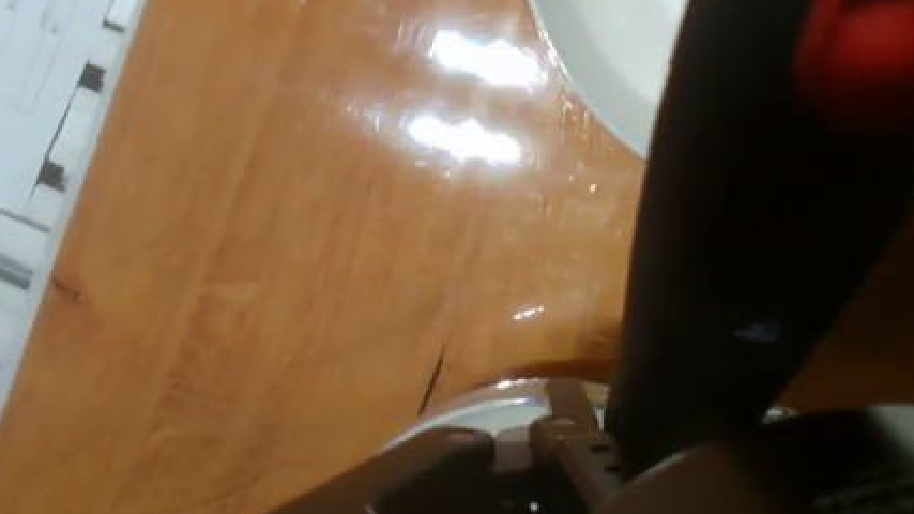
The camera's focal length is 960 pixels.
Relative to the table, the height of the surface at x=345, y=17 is 0.0 centimeters.
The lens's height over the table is 37.9 centimeters.
